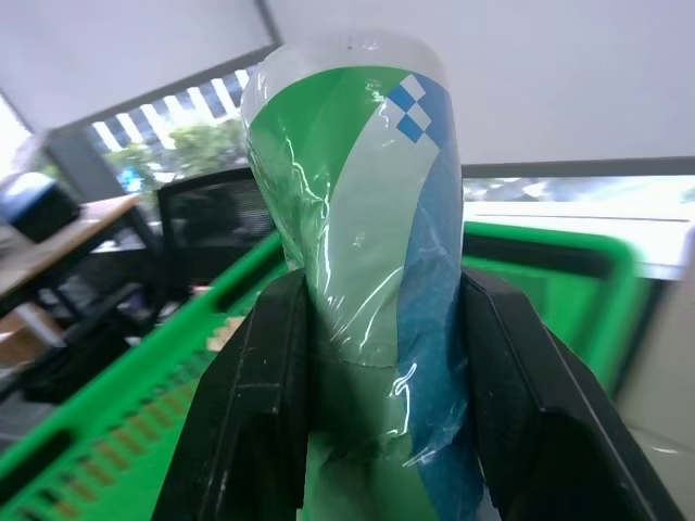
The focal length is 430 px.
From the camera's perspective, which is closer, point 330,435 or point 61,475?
point 330,435

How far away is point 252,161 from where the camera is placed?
3.72 inches

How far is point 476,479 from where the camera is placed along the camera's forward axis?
7.2cm

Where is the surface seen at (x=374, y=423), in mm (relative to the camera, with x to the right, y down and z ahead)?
(4, 27, 72)

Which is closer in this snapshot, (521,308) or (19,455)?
(521,308)

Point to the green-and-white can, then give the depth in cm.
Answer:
(363, 250), 7.6 cm

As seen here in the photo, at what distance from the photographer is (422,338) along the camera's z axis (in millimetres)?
73

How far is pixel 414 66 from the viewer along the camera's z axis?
0.086 metres

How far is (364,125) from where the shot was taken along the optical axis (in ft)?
0.257

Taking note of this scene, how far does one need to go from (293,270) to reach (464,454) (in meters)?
0.046

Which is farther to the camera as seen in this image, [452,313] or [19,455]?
[19,455]

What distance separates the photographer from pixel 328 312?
0.077 m

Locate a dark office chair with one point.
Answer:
(206, 229)

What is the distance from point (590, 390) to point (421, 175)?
0.044 m

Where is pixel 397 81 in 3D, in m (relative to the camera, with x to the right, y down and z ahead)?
(0.010, -0.035, 0.083)

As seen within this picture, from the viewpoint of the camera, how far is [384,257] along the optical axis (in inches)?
2.95

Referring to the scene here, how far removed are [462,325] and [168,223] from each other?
3.758 ft

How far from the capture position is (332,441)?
0.077 metres

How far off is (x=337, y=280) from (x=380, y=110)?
0.107 feet
